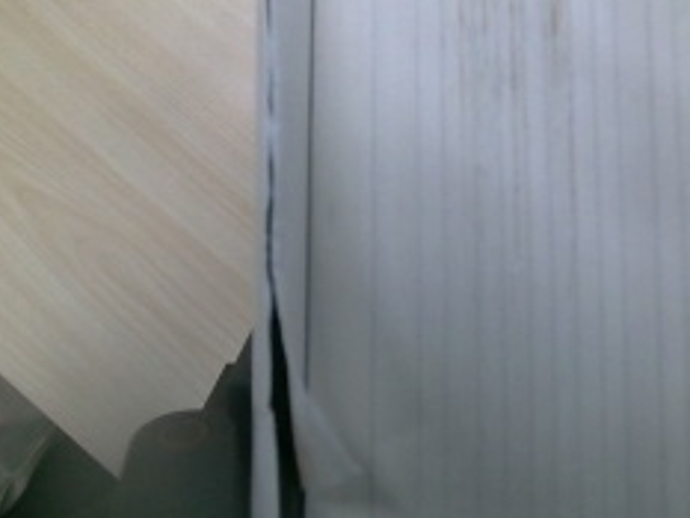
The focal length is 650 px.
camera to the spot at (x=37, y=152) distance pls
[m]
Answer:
It's 0.313 meters away.
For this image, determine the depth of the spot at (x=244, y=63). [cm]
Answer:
Estimated at 30.2 centimeters.
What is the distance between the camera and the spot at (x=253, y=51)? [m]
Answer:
I'd say 0.302 meters.
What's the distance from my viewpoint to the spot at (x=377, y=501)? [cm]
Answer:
About 6.9 centimeters from the camera.
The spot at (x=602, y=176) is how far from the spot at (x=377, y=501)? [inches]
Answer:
About 1.7 inches, straight-line.
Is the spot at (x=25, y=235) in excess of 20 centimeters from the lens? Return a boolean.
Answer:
true
